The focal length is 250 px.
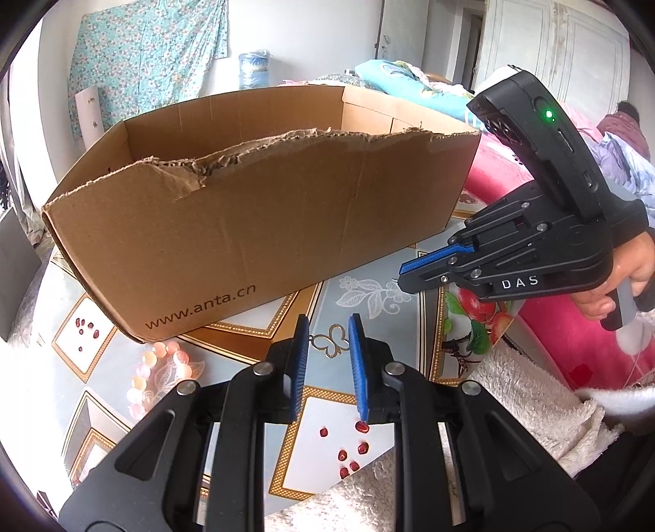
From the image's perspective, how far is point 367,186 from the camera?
5.58 inches

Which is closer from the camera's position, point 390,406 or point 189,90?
point 390,406

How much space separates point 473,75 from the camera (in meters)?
2.17

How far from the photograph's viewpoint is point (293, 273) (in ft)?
0.53

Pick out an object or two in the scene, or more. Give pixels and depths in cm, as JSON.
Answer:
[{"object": "butterfly charm", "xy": [329, 345], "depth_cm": 14.9}, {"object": "cardboard box", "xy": [262, 213], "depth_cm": 11.7}]

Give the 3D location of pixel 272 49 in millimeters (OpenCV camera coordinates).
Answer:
(-482, -1782, 1528)

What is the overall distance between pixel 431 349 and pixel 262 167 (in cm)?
14.7

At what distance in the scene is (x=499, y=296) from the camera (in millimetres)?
109

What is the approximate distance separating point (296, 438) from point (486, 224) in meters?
0.18

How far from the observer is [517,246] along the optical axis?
0.357 ft

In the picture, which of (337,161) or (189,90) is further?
(189,90)

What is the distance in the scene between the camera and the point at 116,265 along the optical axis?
8.6 cm

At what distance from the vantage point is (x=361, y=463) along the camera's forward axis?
98mm

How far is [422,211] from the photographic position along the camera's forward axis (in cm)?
19.5

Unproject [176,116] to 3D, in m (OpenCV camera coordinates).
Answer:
(-0.175, -0.164, 0.213)

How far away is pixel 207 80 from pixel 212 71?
0.09m

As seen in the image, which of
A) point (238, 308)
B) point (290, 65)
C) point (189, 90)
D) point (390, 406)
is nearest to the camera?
point (390, 406)

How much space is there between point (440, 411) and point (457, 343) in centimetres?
10.7
